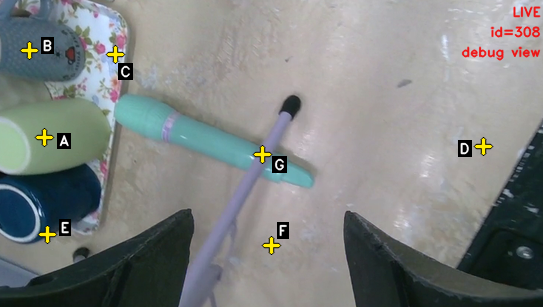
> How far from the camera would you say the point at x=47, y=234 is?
37 cm
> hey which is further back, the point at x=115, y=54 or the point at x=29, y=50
The point at x=115, y=54
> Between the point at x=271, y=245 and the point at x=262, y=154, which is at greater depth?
The point at x=271, y=245
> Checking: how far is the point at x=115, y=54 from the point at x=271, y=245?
30 cm
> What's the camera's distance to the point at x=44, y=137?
33 cm
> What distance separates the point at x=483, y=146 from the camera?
32 cm
